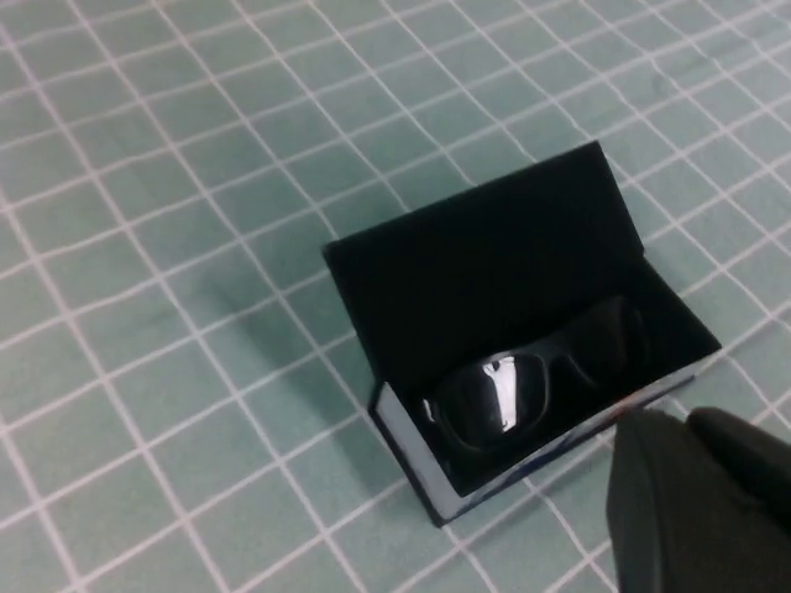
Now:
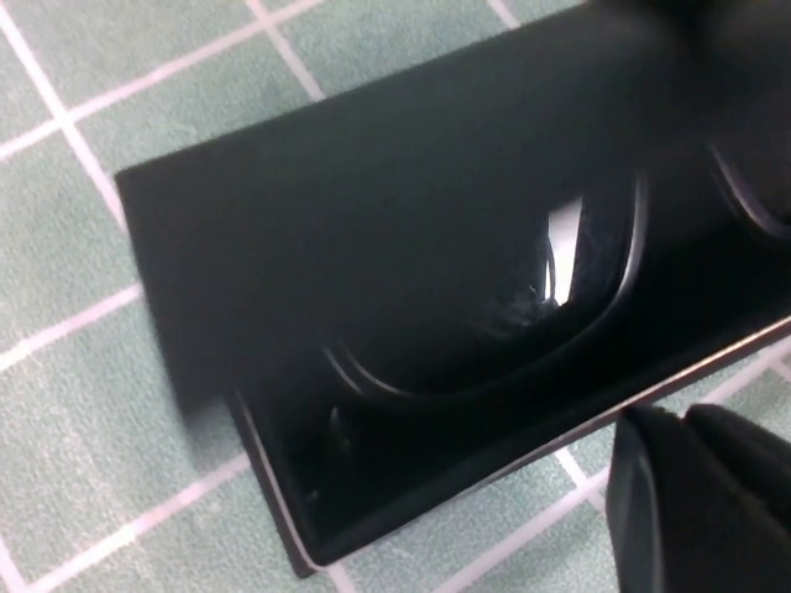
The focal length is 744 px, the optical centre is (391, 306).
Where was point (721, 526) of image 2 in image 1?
on the gripper
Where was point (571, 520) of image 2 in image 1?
[560, 495]
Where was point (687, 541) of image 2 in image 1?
on the gripper
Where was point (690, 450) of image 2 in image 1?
on the gripper
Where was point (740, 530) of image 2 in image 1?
on the gripper
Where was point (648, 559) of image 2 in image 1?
on the gripper
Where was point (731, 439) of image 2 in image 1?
on the gripper
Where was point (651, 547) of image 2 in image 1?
on the gripper
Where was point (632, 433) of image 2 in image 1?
on the gripper
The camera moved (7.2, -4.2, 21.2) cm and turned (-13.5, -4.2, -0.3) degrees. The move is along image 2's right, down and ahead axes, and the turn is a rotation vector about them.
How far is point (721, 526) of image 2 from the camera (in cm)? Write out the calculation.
Match in image 1: it moves with the camera, so can't triangulate
Depth ≈ 7.5 cm
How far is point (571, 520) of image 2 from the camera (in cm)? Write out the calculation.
Match in image 1: (560, 495)
Lens distortion: small
With the camera's turn undone = (560, 495) rotated by (13.5, 4.2, 0.3) degrees = (612, 319)
Parallax in y = 319 - 520 = -201 px
Pixels from centre = 319 - 306 = 13 px
Depth = (focal length · move down - pixels from centre · move ahead) / parallax = (744 · (-4.2) - 13 · 21.2) / (-201) = (-3124.8 - 275.6) / (-201) = -3400.4 / (-201) = 16.9 cm
